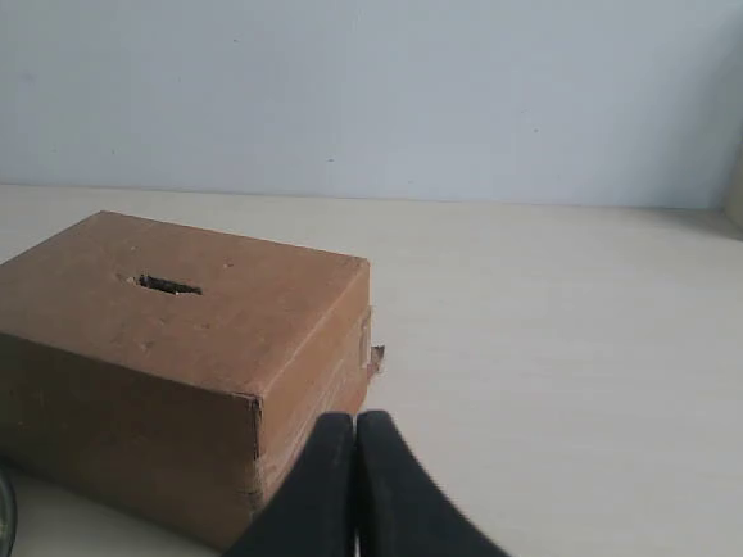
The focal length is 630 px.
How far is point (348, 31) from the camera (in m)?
0.608
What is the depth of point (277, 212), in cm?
66.8
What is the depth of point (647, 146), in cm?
63.3
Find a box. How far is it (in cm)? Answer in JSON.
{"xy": [153, 359], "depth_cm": 28.7}
